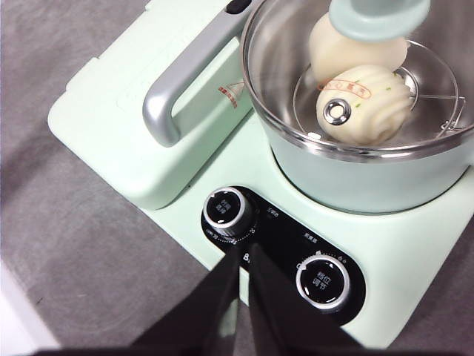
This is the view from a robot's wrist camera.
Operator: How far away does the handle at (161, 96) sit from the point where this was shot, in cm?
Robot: About 24.0 cm
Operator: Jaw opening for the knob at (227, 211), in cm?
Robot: About 3.6 cm
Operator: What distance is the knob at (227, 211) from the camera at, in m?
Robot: About 0.241 m
